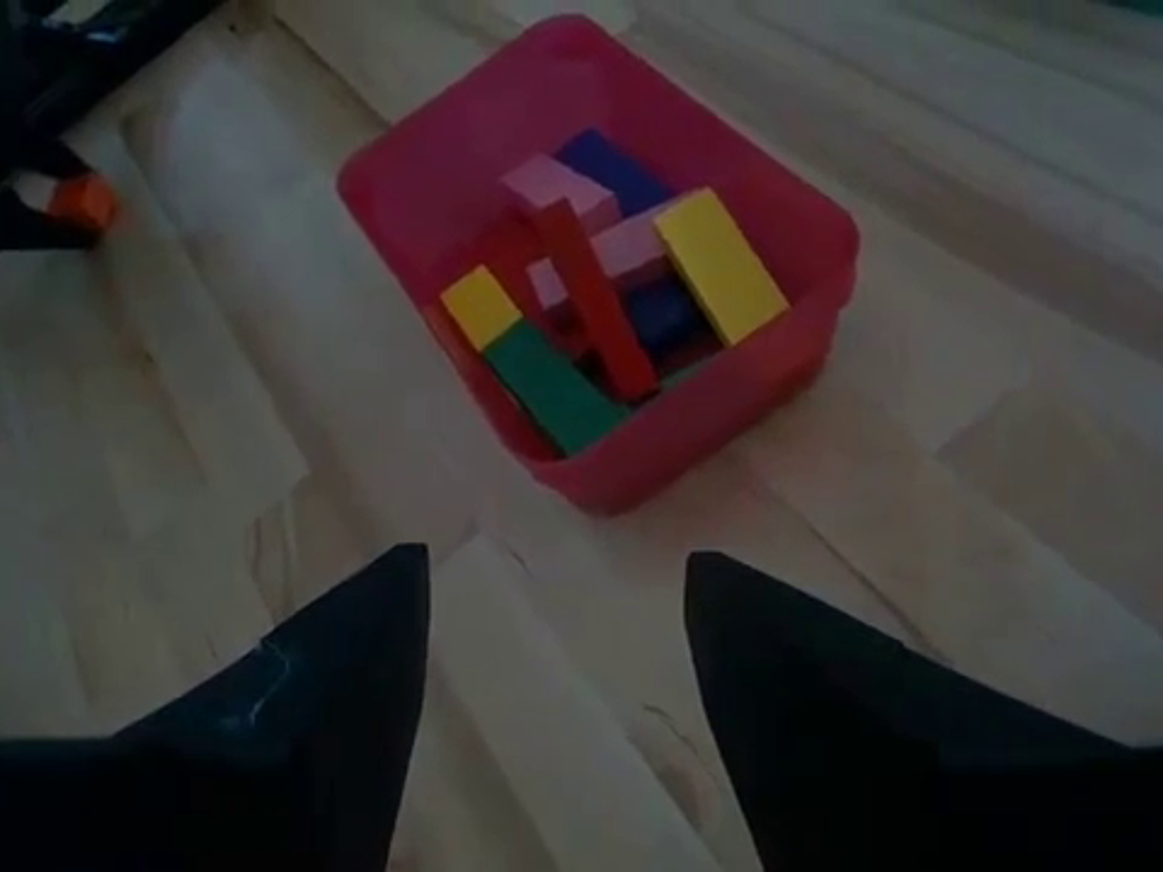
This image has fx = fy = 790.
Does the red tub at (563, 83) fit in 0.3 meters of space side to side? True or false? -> true
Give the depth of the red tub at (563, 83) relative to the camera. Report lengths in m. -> Close to 0.347 meters.
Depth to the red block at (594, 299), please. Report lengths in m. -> The depth is 0.284 meters.
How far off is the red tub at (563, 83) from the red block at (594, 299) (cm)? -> approx 12.5 centimeters
